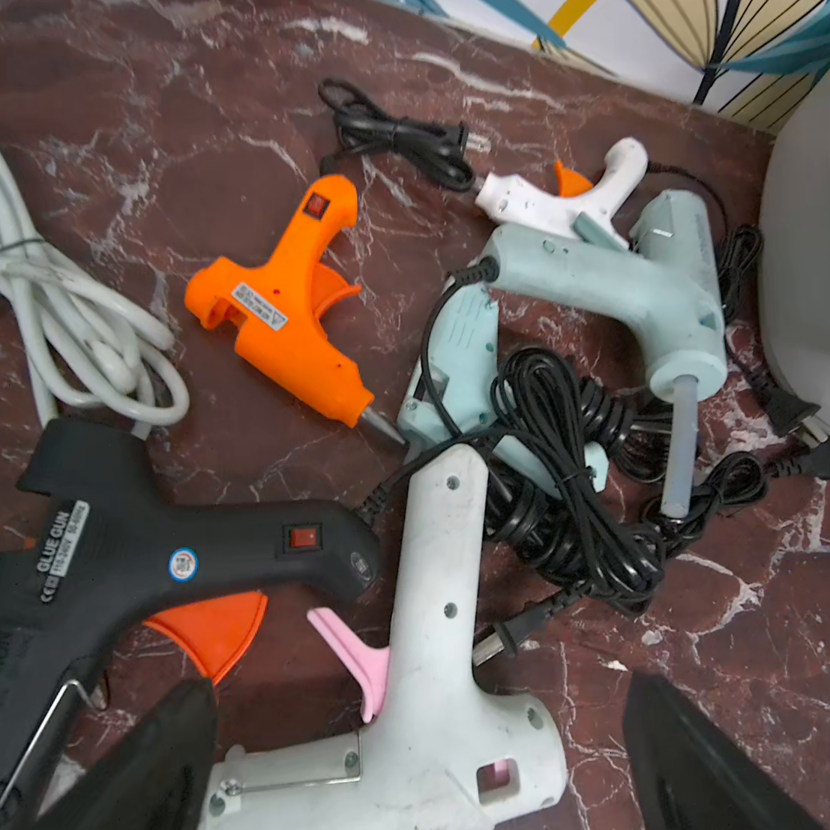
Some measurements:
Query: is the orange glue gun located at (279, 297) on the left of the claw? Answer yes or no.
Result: yes
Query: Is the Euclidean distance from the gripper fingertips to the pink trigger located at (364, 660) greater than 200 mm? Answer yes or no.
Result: no
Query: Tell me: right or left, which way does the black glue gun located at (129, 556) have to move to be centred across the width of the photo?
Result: right
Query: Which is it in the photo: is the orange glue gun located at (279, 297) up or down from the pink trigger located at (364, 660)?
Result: up
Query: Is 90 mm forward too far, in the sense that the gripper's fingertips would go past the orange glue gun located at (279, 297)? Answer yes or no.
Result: no
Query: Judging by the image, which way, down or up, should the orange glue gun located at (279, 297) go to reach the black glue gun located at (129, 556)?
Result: down
